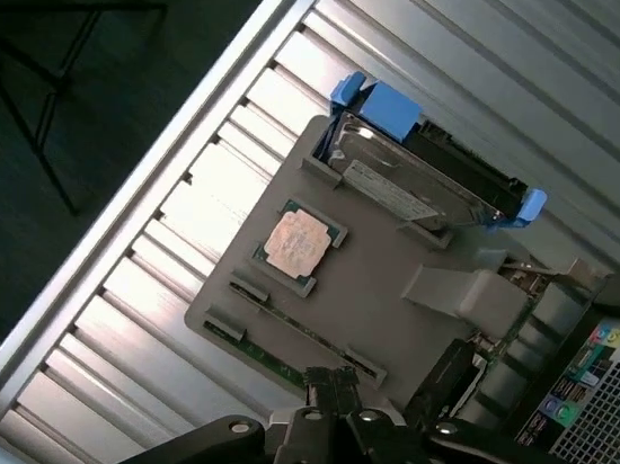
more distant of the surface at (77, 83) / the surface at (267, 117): surface at (77, 83)
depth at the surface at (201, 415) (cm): 36.3
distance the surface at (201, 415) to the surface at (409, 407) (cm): 17.0
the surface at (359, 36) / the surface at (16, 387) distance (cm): 41.4
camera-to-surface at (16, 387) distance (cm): 35.7
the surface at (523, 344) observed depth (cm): 37.8
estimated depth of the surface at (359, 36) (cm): 38.3
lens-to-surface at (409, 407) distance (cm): 33.3
